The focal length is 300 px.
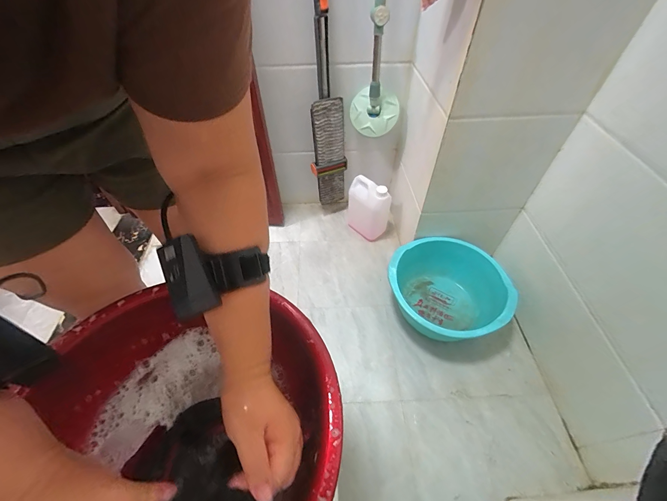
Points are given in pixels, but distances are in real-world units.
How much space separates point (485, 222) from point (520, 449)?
667 millimetres

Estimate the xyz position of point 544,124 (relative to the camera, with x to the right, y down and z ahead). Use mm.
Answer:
(472, -281, 672)

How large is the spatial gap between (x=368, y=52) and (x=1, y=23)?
2.692ft

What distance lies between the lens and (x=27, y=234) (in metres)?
0.395

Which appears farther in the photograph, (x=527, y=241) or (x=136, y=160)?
(x=527, y=241)

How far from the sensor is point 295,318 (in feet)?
1.296

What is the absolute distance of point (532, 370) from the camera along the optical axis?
0.856 meters

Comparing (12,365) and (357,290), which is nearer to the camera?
(12,365)

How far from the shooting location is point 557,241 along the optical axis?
802 mm

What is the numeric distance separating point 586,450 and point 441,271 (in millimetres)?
577

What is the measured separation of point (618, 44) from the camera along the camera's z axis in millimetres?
503

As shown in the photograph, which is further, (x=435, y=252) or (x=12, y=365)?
(x=435, y=252)

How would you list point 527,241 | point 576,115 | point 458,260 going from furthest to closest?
point 458,260
point 527,241
point 576,115

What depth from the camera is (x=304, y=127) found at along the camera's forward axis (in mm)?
980

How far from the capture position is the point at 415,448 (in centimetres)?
76.2

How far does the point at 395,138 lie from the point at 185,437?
3.485ft

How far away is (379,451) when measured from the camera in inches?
30.27

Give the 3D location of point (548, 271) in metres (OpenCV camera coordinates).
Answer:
(0.601, 0.058, 0.838)

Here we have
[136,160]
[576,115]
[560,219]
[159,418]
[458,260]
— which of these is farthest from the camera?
[458,260]

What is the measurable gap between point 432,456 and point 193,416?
0.683 m

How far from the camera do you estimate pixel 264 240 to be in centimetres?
31.1

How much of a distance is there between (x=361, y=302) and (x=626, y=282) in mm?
663

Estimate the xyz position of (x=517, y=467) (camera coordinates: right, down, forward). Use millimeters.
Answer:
(442, 522, 723)
